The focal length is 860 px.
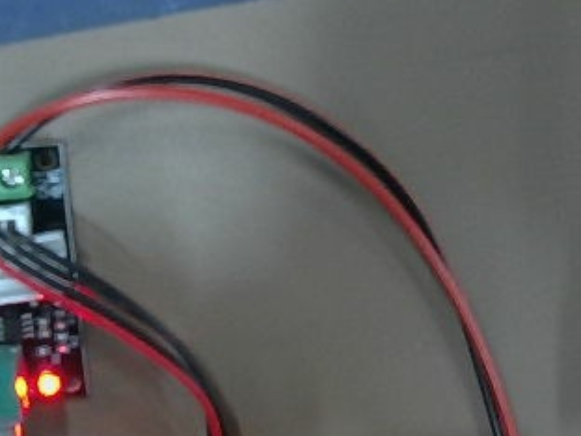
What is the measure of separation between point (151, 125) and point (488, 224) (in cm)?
6.8

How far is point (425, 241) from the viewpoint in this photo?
16.7 cm

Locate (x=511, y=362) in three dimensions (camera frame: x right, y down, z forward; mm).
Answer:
(44, 29, 174)

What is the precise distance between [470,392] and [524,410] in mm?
12

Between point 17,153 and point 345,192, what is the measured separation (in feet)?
0.201

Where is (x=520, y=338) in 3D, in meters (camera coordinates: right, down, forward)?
(0.046, 0.024, 0.173)

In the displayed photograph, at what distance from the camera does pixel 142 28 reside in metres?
0.160

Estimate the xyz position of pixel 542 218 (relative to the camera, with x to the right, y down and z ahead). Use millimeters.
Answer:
(49, 0, 170)

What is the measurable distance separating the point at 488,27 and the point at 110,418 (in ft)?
0.346

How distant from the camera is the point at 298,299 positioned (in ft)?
0.556

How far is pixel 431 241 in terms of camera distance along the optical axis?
0.168 metres

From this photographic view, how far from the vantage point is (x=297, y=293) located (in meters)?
0.169

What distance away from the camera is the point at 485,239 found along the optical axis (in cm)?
17.0

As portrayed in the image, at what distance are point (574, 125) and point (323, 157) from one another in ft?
0.158

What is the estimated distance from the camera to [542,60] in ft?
0.542

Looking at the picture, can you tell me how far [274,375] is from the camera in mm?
171

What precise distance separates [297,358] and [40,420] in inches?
2.08

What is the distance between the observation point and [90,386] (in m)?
0.169
